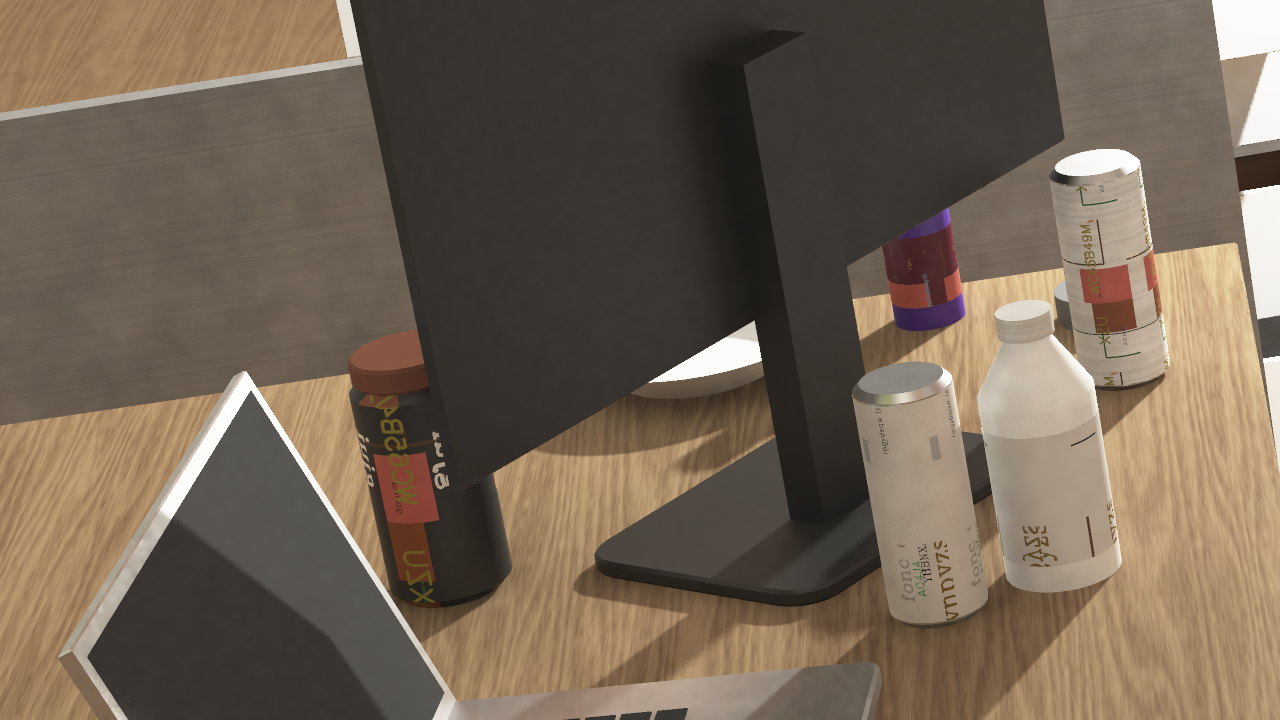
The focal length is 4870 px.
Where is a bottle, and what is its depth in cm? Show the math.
Location: (1046, 458)
Edge pixels: (1021, 301), (1067, 590)
Span in pixels = √((1067 − 1021)² + (590 − 301)²) = 293 px
Actual span ≈ 15.6 cm
Depth = focal length × actual span ÷ span in pixels = 4870 × 15.6 ÷ 293 = 259.3 cm
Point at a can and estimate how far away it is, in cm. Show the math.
Location: (1110, 268)
Edge pixels: (1091, 150), (1127, 389)
Span in pixels = √((1127 − 1091)² + (389 − 150)²) = 242 px
Actual span ≈ 14.1 cm
Depth = focal length × actual span ÷ span in pixels = 4870 × 14.1 ÷ 242 = 283.7 cm
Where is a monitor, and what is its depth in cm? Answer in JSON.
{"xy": [686, 229], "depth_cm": 263.6}
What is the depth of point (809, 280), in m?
2.68
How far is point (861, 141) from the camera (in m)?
2.74
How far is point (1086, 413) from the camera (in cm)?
256.6
